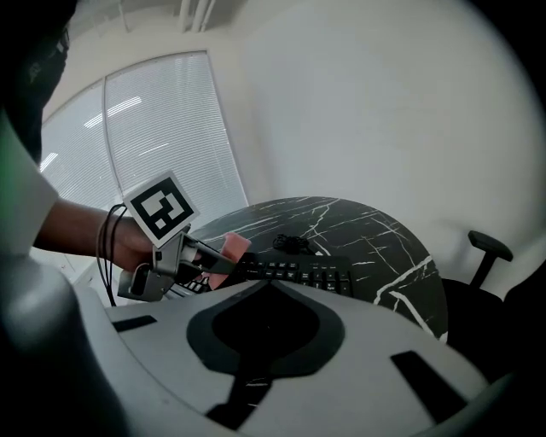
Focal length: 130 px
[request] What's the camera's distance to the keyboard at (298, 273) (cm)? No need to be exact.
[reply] 19 cm.
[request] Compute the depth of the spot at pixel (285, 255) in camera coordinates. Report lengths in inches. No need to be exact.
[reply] It's about 9 in away.
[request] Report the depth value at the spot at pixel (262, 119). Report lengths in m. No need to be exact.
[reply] It's 0.98 m away.
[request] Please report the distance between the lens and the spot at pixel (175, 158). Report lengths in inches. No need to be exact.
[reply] It's roughly 35 in from the lens.
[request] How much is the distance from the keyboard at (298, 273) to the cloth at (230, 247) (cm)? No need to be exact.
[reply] Somewhere around 12 cm.
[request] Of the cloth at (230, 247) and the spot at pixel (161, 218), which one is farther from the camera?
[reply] The cloth at (230, 247) is the more distant one.
